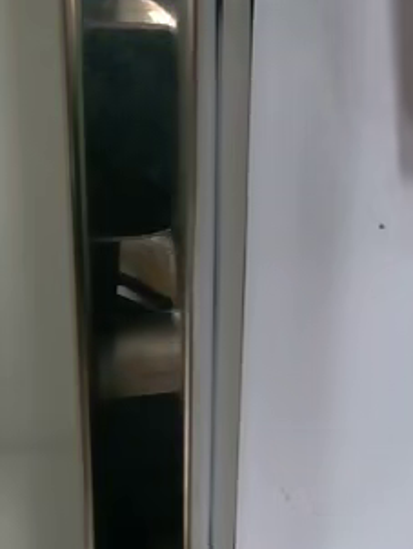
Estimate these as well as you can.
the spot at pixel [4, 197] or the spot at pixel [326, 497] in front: the spot at pixel [4, 197]
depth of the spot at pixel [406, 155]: 122 millimeters
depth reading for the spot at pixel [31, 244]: 113 millimeters
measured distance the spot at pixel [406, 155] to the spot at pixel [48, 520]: 89 millimeters
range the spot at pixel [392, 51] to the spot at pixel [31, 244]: 64 millimeters
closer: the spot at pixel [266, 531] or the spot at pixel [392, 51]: the spot at pixel [392, 51]
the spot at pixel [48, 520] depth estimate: 126 millimeters
